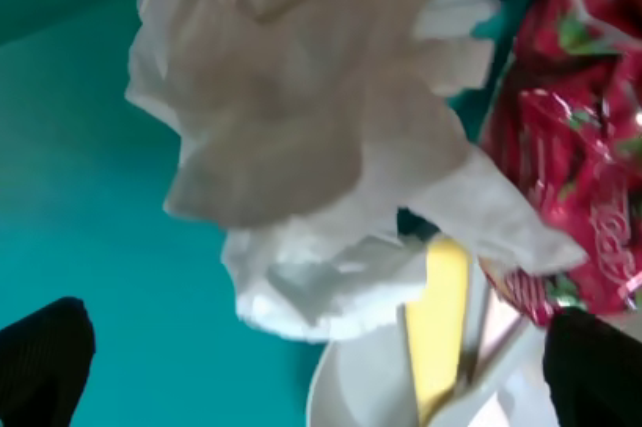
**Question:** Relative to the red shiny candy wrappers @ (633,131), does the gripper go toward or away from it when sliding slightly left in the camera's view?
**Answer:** away from

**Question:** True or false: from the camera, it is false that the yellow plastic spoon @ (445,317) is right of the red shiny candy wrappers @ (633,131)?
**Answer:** true

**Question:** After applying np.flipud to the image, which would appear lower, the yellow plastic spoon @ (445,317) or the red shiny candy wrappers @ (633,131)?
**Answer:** the red shiny candy wrappers

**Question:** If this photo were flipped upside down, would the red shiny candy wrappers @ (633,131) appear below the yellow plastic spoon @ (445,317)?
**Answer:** yes

